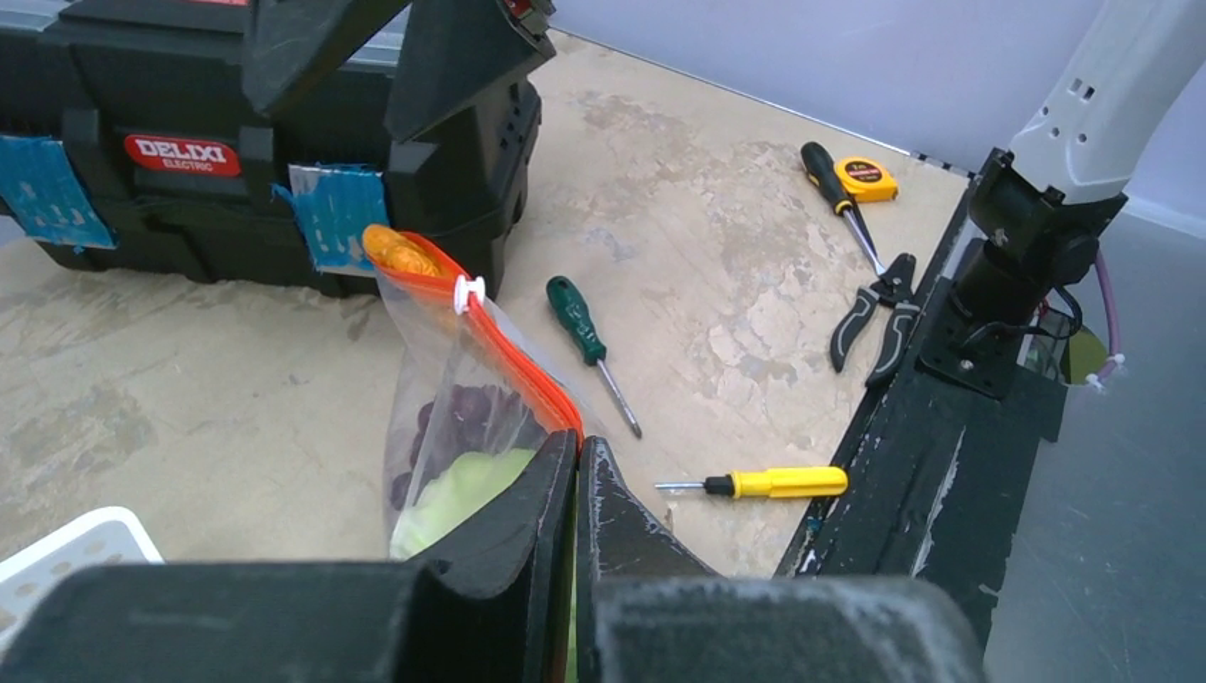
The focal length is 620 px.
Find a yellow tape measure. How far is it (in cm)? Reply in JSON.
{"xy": [865, 177], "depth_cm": 66.0}
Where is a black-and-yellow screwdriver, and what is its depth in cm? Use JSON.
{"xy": [785, 483], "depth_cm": 41.9}
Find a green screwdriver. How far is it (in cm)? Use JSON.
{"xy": [566, 299], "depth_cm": 51.0}
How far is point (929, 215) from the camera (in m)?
0.647
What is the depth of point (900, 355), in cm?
50.9
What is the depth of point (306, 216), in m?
0.422
